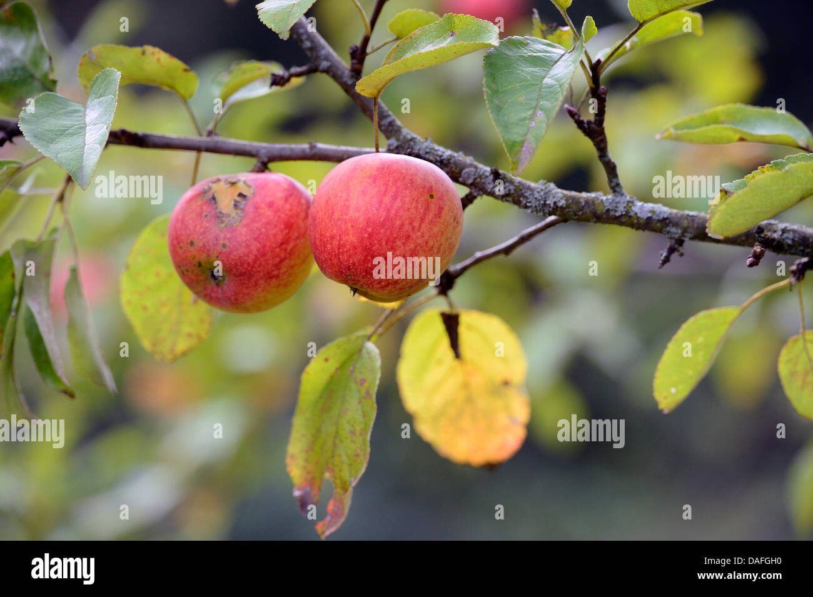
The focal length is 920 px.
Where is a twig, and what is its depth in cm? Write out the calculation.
Location: (494, 252)
Opposite edges: (438, 288), (561, 219)
Size in pixels = √((561 - 438)² + (288 - 219)²) = 141 px
Real size ≈ 5.8 cm
Depth = focal length · real size / size in pixels = 920 · 5.8 / 141 = 37.8 cm
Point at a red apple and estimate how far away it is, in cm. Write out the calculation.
Location: (384, 225)
Opposite edges: (311, 243), (461, 205)
Size in pixels = √((461 - 311)² + (243 - 205)²) = 155 px
Real size ≈ 5.4 cm
Depth = focal length · real size / size in pixels = 920 · 5.4 / 155 = 32.1 cm
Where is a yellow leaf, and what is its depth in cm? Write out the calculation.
Location: (466, 387)
Opposite edges: (433, 309), (496, 462)
Size in pixels = √((496 - 433)² + (462 - 309)²) = 165 px
Real size ≈ 8.0 cm
Depth = focal length · real size / size in pixels = 920 · 8.0 / 165 = 44.6 cm
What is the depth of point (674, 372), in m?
0.384
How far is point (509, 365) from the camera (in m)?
0.438
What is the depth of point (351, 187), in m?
0.321
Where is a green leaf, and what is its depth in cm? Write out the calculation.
Location: (334, 426)
Opposite edges: (319, 534), (350, 336)
Size in pixels = √((350 - 319)² + (534 - 336)²) = 200 px
Real size ≈ 8.4 cm
Depth = focal length · real size / size in pixels = 920 · 8.4 / 200 = 38.6 cm
